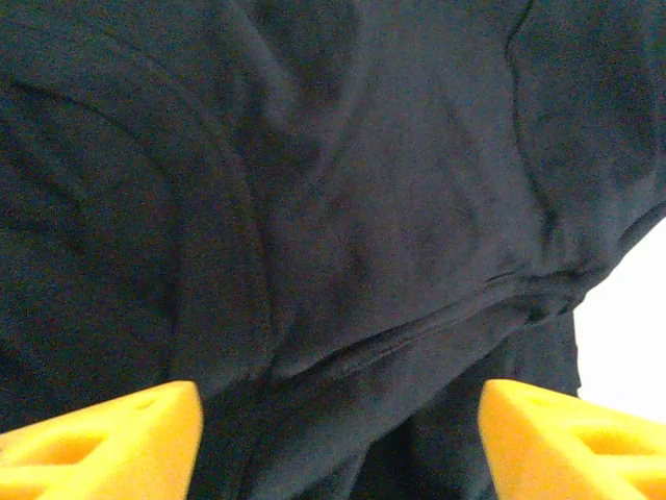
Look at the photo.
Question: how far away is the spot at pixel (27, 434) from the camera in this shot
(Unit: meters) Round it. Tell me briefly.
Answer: That's 0.07 meters.

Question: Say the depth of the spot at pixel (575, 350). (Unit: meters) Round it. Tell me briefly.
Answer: 0.23 meters.

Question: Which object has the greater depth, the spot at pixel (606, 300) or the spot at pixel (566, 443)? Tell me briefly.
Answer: The spot at pixel (606, 300) is further away.

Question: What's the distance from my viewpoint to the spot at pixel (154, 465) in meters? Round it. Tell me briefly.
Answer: Looks like 0.07 meters.

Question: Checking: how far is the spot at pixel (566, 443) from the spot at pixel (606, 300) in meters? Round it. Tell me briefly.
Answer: That's roughly 0.23 meters.

